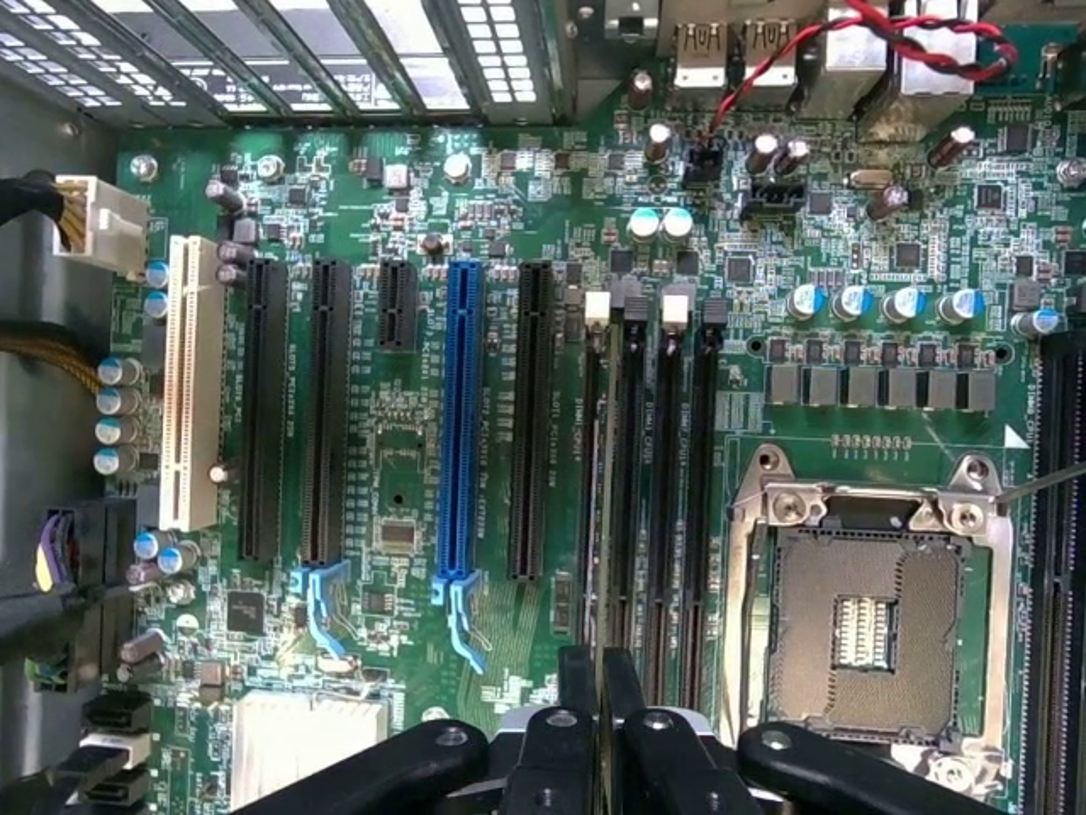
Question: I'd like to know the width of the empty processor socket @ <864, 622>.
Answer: Approximately 4.9 centimetres

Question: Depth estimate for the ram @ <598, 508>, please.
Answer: Approximately 19.3 centimetres

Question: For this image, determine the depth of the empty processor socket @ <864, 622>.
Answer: Approximately 18.6 centimetres

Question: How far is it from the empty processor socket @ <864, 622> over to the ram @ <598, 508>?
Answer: Approximately 8.1 centimetres

